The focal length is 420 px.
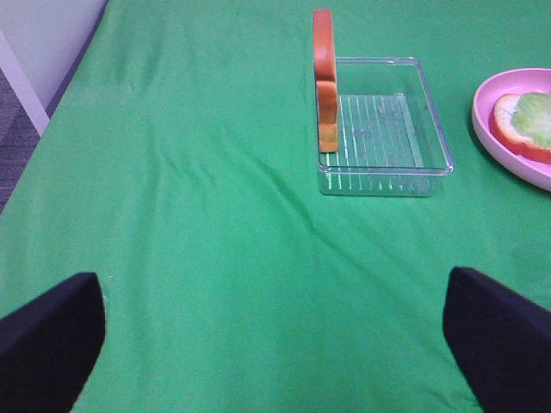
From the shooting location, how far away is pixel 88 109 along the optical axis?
0.544 m

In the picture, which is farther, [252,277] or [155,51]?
[155,51]

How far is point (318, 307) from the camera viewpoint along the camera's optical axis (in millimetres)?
375

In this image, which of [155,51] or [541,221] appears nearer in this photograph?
[541,221]

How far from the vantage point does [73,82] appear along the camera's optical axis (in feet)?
1.897

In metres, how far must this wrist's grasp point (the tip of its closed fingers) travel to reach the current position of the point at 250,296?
0.270

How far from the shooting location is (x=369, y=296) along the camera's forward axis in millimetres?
382

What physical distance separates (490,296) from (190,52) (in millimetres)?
599

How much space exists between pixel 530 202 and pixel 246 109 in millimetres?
339

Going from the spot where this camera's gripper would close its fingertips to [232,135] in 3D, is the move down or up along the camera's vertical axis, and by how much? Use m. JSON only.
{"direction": "up", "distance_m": 0.095}

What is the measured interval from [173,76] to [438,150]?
361 millimetres

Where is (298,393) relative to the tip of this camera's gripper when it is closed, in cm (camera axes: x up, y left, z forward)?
(-12.8, -1.9, 21.0)

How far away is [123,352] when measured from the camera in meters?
0.351

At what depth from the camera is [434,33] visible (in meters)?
0.658

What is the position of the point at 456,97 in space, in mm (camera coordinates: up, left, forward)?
(118, -240, 561)

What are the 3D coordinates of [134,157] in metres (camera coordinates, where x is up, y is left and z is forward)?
(0.035, 0.160, 0.491)

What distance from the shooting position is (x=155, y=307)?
0.375 metres

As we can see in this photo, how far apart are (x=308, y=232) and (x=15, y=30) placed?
425mm

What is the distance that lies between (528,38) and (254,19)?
421 millimetres

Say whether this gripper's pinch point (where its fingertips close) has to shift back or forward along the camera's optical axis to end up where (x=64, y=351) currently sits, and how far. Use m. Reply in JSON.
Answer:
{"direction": "back", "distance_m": 0.021}

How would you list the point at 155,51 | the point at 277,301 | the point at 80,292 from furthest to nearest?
the point at 155,51 → the point at 277,301 → the point at 80,292

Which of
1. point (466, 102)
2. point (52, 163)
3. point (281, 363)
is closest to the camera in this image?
point (281, 363)

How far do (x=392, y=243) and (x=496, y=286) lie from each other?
0.319m

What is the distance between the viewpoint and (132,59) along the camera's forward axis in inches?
24.11

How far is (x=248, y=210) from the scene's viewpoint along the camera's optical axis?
44.2 cm

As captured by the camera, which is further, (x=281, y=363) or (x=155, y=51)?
(x=155, y=51)

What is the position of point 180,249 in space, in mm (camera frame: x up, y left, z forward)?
(-60, 91, 413)
